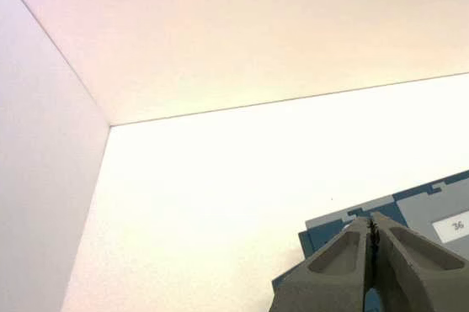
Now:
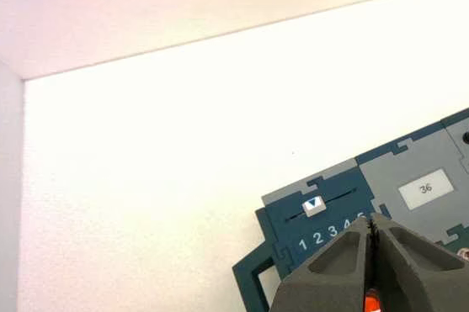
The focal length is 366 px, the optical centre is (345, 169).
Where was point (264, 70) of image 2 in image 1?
[313, 130]
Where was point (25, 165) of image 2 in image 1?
[96, 192]
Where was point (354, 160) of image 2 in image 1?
[391, 196]
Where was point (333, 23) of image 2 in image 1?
[375, 97]
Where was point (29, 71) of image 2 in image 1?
[116, 119]
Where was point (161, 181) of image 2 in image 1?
[210, 214]
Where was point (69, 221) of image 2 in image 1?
[122, 242]
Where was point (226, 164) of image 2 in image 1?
[271, 204]
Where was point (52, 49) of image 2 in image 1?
[141, 101]
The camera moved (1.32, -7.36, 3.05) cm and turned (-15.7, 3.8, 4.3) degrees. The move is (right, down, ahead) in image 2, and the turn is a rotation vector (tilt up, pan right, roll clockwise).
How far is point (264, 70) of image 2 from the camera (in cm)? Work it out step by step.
In image 1: (313, 130)
Lens distortion: small
With the camera's turn undone = (313, 130) rotated by (15.7, -3.8, -4.3) degrees = (278, 26)
Shift in y = 26 − 70 = -44 px
Pixels from centre = 26 − 169 = -143 px
Depth = (focal length × move down − pixels from centre × move ahead) ÷ shift = (366 × (-7.36) − (-143) × 3.05) ÷ (-44) = (-2693.76 − (-436.15)) ÷ (-44) = -2257.61 ÷ (-44) = 51.3 cm
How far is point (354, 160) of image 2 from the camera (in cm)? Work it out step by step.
In image 1: (391, 196)
Lens distortion: small
With the camera's turn undone = (391, 196) rotated by (15.7, -3.8, -4.3) degrees = (365, 92)
Shift in y = 92 − 160 = -68 px
Pixels from centre = 92 − 169 = -77 px
Depth = (focal length × move down − pixels from centre × move ahead) ÷ shift = (366 × (-7.36) − (-77) × 3.05) ÷ (-68) = (-2693.76 − (-234.85)) ÷ (-68) = -2458.91 ÷ (-68) = 36.2 cm
